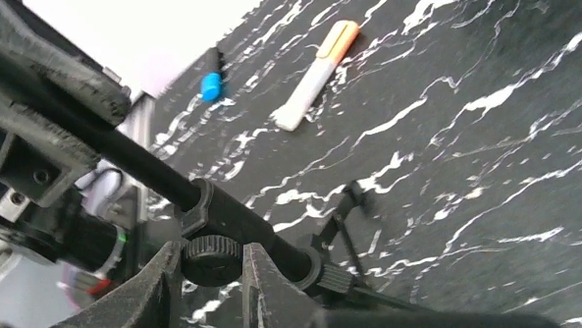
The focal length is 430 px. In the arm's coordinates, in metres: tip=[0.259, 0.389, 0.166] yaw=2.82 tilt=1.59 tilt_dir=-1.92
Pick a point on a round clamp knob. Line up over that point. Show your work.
Round clamp knob: pixel (212, 252)
Going straight down, the gripper lands at: (212, 251)
Error right in the image ≈ 0.005 m
Error up in the image ≈ -0.006 m
Image right, in the arm's axes = (cos(yaw), sin(yaw)) = (cos(2.82), sin(2.82)) = (-0.949, 0.316)
Image up, in the arm's axes = (-sin(yaw), cos(yaw)) = (-0.316, -0.949)
Move = error right × image right + error up × image up = 0.005 × (-0.949, 0.316) + (-0.006) × (-0.316, -0.949) = (-0.003, 0.007) m
Goal = tip + move = (0.259, 0.389) + (-0.003, 0.007) = (0.256, 0.396) m
Length of the move = √((-0.003)² + 0.007²) = 0.008 m
Lined up before the move (within 0.02 m)? 0.008 < 0.02, so yes
